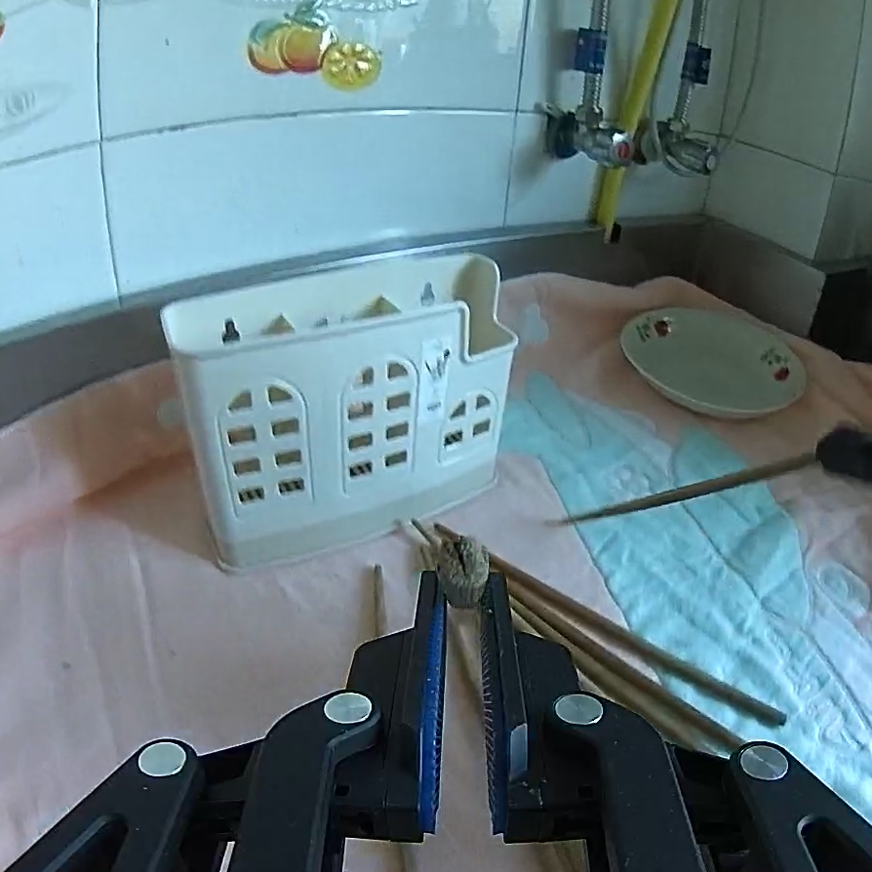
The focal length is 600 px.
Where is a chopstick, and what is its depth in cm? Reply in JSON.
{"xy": [526, 580], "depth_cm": 33.2}
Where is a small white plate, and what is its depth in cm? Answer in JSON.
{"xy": [710, 360], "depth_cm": 55.9}
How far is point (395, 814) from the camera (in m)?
0.061
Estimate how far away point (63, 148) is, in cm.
27.2
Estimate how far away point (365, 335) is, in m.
0.277
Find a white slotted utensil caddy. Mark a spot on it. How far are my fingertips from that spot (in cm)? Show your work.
Where the fingertips would meet: pixel (463, 595), depth ≈ 13.1 cm
White slotted utensil caddy: pixel (341, 404), depth ≈ 29.3 cm
Forward = object depth − fingertip depth = 29.3 − 13.1 = 16.2 cm
Right of the fingertips ≈ -6.0 cm
Down from the fingertips ≈ -5.2 cm
Total distance = √(forward² + right² + down²) = √(16.2² + (-6.0)² + (-5.2)²) = 18.0 cm
